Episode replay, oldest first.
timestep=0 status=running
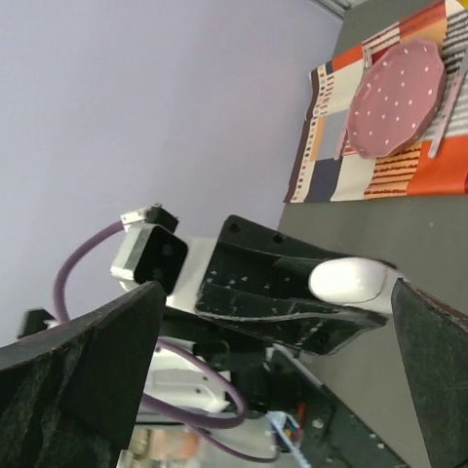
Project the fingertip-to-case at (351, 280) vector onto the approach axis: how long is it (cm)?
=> 2.8 cm
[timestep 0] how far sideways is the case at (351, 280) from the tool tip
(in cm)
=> 3.6 cm to the right
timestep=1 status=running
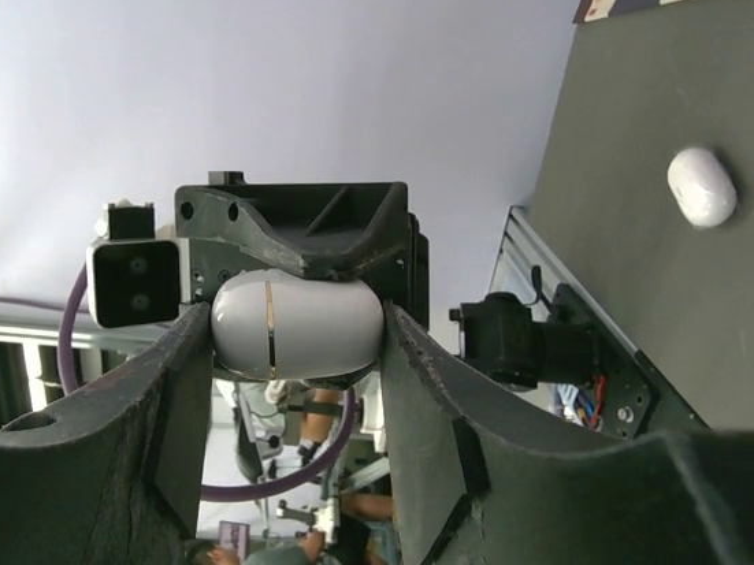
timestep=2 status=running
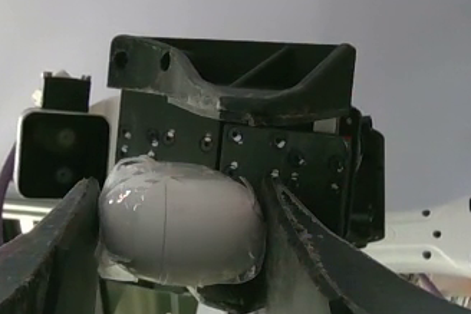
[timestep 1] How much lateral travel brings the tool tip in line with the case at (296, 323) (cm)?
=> 0.1 cm to the left
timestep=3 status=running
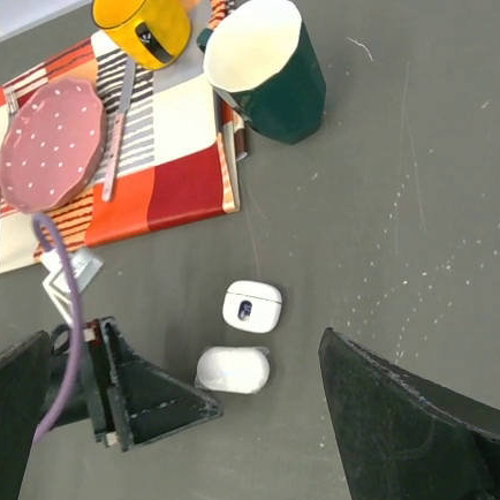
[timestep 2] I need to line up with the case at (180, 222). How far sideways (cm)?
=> 0.1 cm to the left
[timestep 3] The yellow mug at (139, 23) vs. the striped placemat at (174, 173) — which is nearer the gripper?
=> the striped placemat
